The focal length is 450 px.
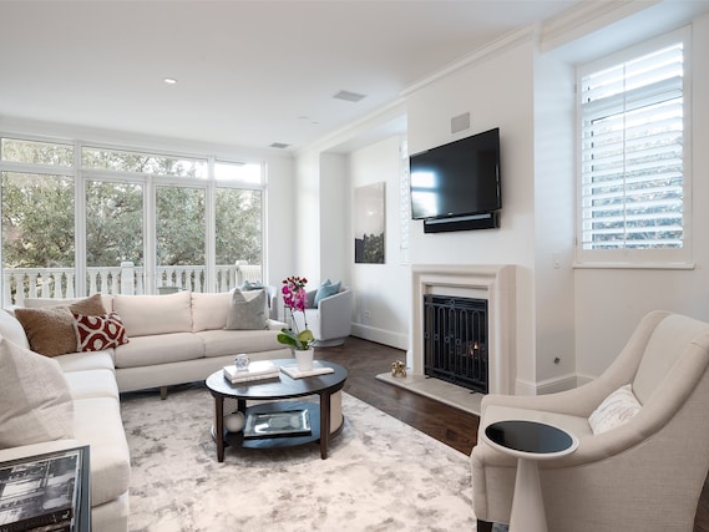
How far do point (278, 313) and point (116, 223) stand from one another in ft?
8.55

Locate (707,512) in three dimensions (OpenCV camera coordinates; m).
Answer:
(1.61, 1.13, 1.99)

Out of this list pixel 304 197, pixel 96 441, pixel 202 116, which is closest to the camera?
pixel 96 441

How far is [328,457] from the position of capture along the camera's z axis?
8.68 feet

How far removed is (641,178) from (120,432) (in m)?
3.65

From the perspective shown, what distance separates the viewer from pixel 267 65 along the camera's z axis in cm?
408

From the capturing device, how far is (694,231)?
2930 mm

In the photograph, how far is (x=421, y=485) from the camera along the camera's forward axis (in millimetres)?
2297

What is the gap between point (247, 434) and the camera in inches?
108

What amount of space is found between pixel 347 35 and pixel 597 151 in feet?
7.19

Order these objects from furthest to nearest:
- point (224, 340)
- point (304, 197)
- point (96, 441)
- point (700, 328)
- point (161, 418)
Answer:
point (304, 197)
point (224, 340)
point (161, 418)
point (96, 441)
point (700, 328)

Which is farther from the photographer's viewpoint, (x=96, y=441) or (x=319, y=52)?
(x=319, y=52)

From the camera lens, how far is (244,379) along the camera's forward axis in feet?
9.40

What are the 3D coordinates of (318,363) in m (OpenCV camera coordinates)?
(-0.26, 0.71, 3.24)

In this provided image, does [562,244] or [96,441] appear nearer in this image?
[96,441]

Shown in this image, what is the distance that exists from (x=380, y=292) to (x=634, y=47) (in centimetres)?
393

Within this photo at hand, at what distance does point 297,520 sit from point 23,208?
5691 millimetres

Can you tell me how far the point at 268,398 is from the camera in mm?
2587

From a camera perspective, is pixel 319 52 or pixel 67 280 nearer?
pixel 319 52

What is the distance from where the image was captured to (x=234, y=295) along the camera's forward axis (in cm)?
460

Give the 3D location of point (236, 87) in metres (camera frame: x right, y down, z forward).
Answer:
(-1.22, -1.83, 4.62)

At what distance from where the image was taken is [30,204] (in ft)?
18.9

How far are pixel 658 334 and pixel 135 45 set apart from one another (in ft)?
13.6
